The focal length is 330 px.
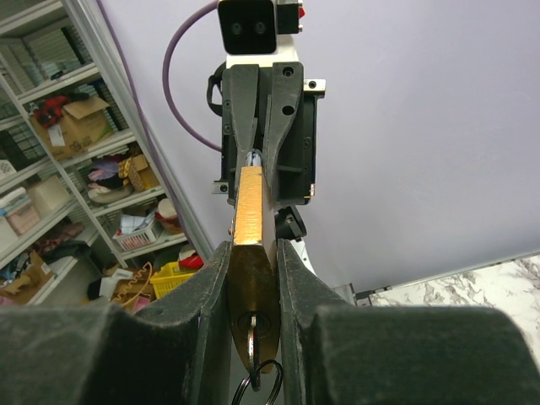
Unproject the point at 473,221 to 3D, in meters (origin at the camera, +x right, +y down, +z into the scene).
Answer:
(0.468, 0.040, 0.762)

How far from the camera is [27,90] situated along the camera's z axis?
195.9 cm

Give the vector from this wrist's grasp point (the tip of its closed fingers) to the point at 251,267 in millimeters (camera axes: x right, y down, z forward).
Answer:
(0, -1, -48)

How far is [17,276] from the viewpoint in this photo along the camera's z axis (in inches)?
69.97

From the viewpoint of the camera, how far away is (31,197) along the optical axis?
6.806 ft

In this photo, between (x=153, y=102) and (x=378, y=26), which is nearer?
(x=378, y=26)

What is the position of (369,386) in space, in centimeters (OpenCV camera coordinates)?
(0.9, 1.7, 3.0)

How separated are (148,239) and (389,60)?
6.893ft

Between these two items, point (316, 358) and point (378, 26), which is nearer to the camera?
point (316, 358)

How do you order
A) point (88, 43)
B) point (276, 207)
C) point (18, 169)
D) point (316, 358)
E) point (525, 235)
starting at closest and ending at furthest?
point (316, 358)
point (276, 207)
point (88, 43)
point (525, 235)
point (18, 169)

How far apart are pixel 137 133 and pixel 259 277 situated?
0.62 metres

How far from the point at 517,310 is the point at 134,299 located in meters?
1.91

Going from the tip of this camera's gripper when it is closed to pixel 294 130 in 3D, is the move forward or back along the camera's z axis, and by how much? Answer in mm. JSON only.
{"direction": "forward", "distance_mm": 84}

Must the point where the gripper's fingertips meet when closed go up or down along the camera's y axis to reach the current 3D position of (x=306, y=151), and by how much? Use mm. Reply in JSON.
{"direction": "up", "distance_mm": 58}

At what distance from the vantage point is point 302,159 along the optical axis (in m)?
0.23

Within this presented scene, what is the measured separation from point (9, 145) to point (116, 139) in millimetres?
756

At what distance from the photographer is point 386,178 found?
0.72m

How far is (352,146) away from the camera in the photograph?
2.263 ft

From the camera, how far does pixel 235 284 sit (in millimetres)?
95

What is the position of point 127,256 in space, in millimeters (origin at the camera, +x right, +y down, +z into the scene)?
(-1046, 375, 2387)

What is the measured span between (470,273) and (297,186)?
2.298 feet

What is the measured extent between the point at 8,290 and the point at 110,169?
2.900 feet

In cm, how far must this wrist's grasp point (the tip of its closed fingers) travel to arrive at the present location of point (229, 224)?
62.0

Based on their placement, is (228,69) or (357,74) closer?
(228,69)

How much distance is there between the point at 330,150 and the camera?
69.5 cm

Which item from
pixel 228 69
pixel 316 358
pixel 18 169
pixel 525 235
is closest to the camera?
pixel 316 358

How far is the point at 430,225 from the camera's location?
0.77m
